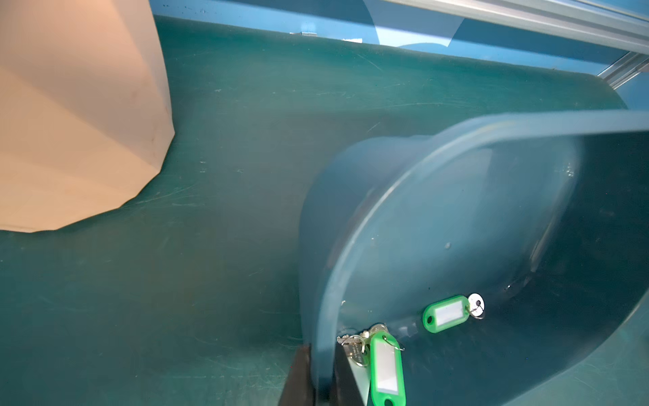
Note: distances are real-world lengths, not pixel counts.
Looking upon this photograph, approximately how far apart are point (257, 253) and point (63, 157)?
0.370ft

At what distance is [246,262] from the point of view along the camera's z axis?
0.553 feet

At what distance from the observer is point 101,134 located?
0.383ft

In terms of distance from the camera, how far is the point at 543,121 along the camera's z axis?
6.5 cm

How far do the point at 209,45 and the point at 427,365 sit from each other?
326mm

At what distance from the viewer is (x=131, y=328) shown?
0.463 ft

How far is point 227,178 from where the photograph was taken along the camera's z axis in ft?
0.613

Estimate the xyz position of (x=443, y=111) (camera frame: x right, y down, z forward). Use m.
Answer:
(0.149, -0.114, 0.275)

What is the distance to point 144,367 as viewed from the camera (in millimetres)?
136

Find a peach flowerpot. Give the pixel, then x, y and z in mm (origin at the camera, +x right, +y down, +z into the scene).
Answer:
(70,105), at (-108, -43, 98)

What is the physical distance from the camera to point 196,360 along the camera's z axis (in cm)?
14.3

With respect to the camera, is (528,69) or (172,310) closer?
(172,310)

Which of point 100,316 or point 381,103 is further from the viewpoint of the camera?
point 381,103

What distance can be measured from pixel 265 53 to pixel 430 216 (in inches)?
9.07

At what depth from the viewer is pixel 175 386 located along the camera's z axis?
0.137 metres

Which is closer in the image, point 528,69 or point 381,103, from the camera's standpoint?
point 381,103

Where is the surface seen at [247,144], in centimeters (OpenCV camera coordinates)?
(-6.5, -5.6, 20.2)

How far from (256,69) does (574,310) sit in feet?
1.076
